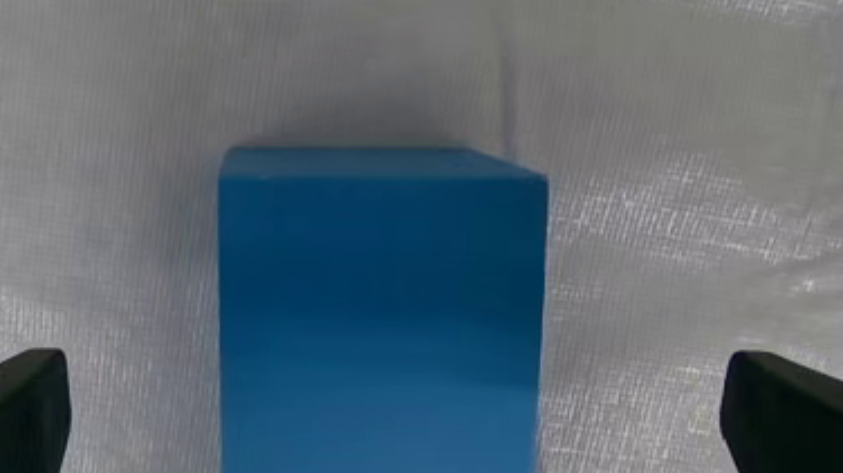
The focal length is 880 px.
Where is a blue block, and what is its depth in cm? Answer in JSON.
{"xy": [380, 270], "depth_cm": 10.6}
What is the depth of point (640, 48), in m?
0.140
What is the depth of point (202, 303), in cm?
14.4
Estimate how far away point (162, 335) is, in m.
0.144
